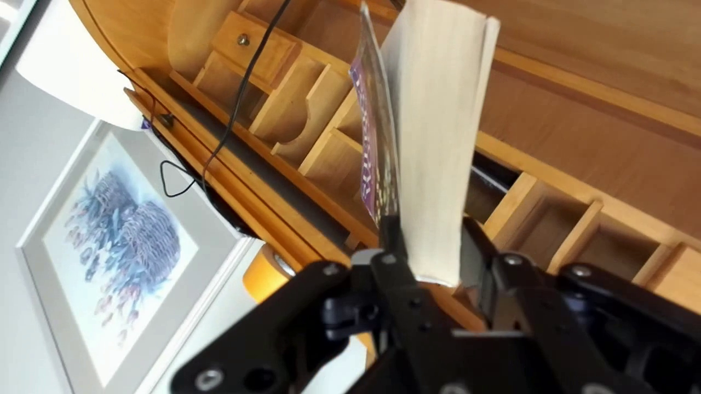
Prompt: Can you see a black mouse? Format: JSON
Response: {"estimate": false}

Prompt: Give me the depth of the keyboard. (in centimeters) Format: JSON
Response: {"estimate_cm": null}

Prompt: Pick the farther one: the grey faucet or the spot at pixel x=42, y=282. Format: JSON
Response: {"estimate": null}

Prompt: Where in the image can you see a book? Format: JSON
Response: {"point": [441, 136]}

